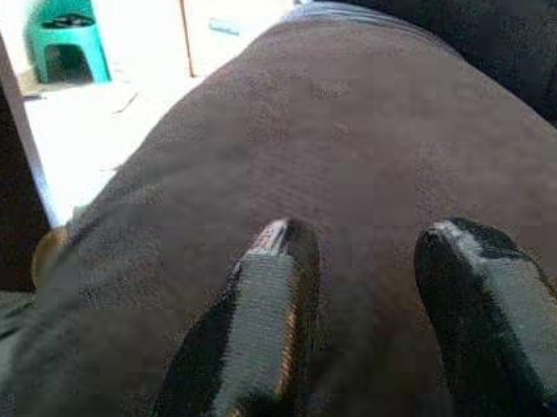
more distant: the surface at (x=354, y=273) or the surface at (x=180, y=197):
The surface at (x=180, y=197)
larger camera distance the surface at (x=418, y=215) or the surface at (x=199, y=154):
The surface at (x=199, y=154)
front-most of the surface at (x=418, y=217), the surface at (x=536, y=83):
The surface at (x=418, y=217)
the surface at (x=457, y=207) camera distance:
14.2cm
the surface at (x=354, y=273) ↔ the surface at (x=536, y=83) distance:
52.9cm
